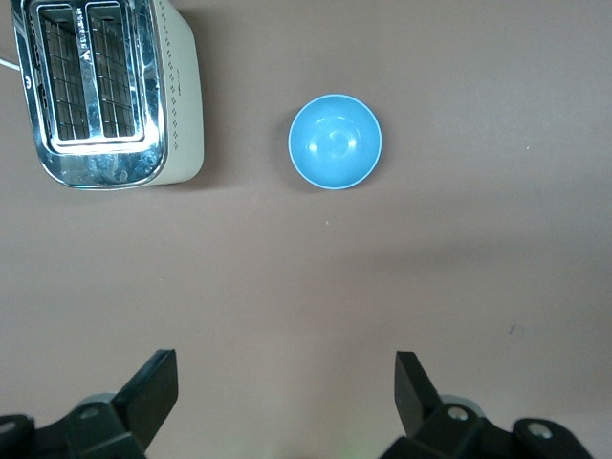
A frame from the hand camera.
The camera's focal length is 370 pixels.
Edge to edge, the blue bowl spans 13.5 centimeters.
